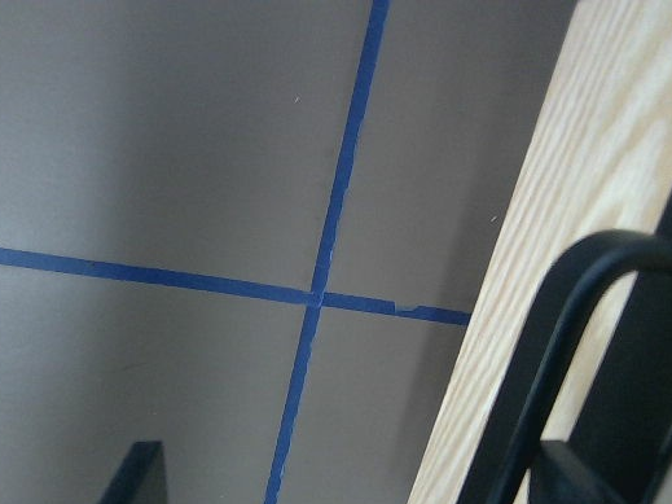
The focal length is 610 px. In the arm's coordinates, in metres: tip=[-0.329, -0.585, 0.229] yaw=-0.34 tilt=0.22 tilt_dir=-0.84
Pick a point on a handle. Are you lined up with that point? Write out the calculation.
Handle: at (525, 389)
Going straight down, the gripper lands at: (255, 259)
Error right in the picture ~ 0.032 m
Error up in the picture ~ 0.028 m (as if seen from straight overhead; perspective puts the point's pixel below the landing spot)
Picture right, in the arm's axes = (cos(yaw), sin(yaw)) = (cos(-0.34), sin(-0.34)) = (0.943, -0.333)
Picture up, in the arm's axes = (-sin(yaw), cos(yaw)) = (0.333, 0.943)
Move = error right * picture right + error up * picture up = 0.032 * (0.943, -0.333) + 0.028 * (0.333, 0.943) = (0.040, 0.016) m
New position = tip + move = (-0.329, -0.585) + (0.040, 0.016) = (-0.289, -0.569) m
Distance to move = sqrt(0.040**2 + 0.016**2) = 0.043 m
Lined up (within 0.02 m)? 0.043 >= 0.02, so no
